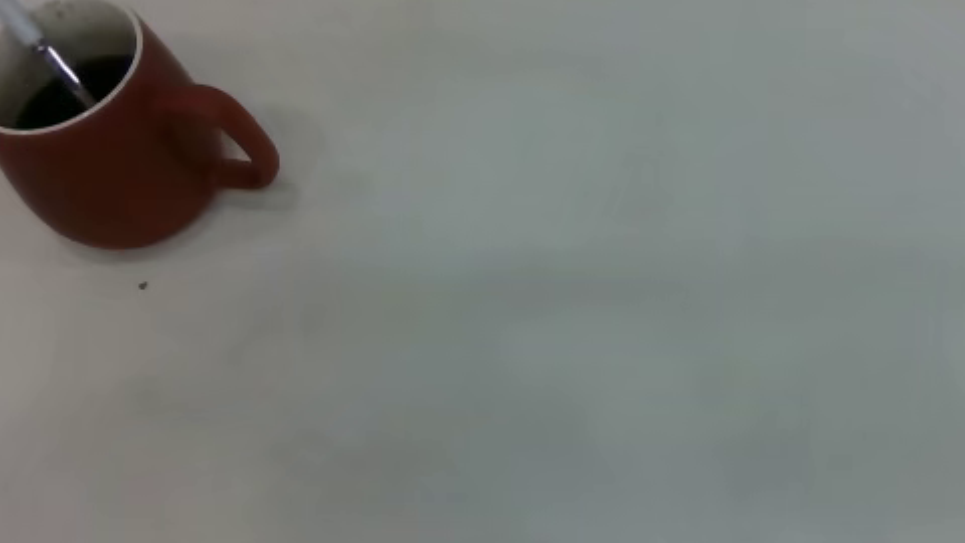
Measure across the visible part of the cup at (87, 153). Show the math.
Physical size ≈ 9.6 cm
Opposite edges: (32, 209), (177, 64)
Size in pixels = √((177 − 32)² + (209 − 64)²) = 205 px
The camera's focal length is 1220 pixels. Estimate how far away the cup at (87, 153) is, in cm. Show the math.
Depth = focal length × physical size / size in pixels = 1220 × 9.6 / 205 = 57.1 cm
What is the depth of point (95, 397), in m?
0.547
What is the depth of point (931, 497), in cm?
49.8
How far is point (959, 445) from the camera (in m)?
0.509
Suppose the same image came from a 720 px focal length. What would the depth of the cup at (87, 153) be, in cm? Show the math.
Depth = focal length × physical size / size in pixels = 720 × 9.6 / 205 = 33.7 cm
